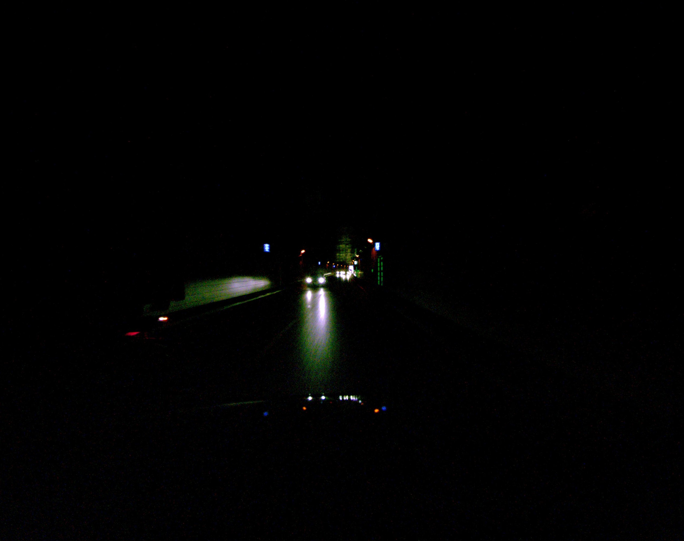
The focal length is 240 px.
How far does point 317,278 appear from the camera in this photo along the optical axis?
24.4 m

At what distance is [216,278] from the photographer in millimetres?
11434

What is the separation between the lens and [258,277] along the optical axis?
17.0 metres

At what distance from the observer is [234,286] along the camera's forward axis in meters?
13.4

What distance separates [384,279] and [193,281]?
1183 centimetres

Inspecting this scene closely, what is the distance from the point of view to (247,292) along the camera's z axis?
49.4 ft

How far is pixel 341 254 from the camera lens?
45471 mm

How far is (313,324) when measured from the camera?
754 cm

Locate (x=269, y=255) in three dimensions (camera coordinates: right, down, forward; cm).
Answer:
(-601, -146, 1946)

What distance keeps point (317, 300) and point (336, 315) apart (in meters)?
4.76

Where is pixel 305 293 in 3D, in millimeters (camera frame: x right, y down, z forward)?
(-2851, 1521, 17982)

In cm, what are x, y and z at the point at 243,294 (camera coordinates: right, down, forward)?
(-602, 129, 1445)

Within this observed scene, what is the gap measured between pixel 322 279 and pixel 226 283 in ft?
41.4

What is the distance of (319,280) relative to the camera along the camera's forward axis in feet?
79.0

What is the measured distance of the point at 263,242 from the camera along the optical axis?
1778 centimetres
